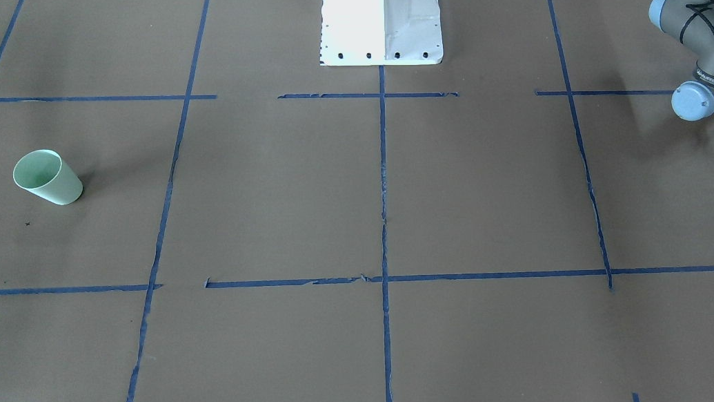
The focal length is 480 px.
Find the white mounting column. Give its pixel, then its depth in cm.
(370, 17), 99.7 cm
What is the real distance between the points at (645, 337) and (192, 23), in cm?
111.9
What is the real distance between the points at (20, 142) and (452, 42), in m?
0.889
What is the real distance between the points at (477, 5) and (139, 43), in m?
0.755
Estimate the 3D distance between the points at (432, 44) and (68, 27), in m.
0.789
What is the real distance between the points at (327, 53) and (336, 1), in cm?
11.4
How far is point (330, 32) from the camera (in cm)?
104.1
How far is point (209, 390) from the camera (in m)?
0.752
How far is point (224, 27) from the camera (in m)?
1.058
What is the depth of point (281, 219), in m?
0.876
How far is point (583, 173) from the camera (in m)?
0.949
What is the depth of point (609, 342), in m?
0.809
